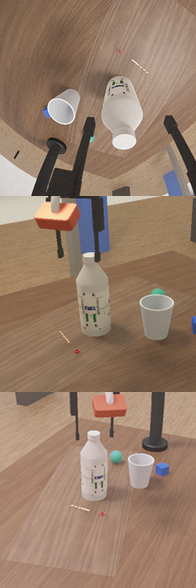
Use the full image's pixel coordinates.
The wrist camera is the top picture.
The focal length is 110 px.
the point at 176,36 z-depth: 0.204 m
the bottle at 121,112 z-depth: 0.153 m
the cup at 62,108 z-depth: 0.304 m
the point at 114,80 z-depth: 0.253 m
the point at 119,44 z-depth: 0.241 m
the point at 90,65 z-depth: 0.276 m
